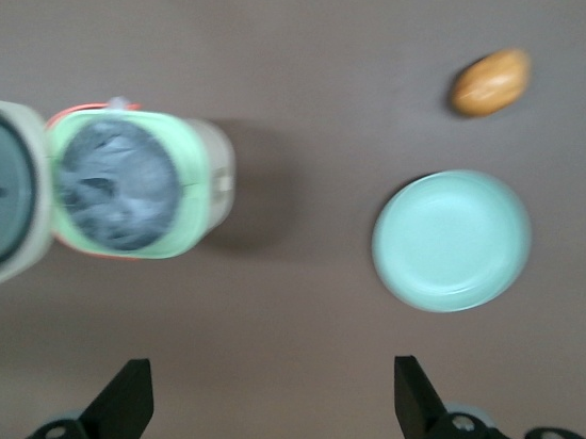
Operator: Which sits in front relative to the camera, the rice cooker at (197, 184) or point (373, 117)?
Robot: Going with the rice cooker at (197, 184).
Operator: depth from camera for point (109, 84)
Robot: Maybe 600mm.
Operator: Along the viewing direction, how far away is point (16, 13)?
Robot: About 596mm.
